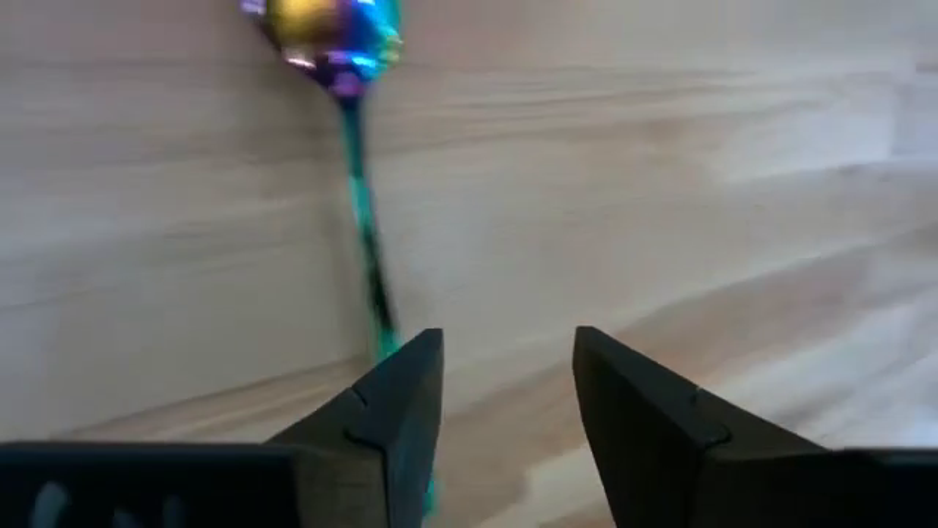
teal handle position in the image:
(352, 162)
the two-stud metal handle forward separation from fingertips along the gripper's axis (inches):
two-stud metal handle not visible
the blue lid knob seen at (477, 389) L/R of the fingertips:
not in the image
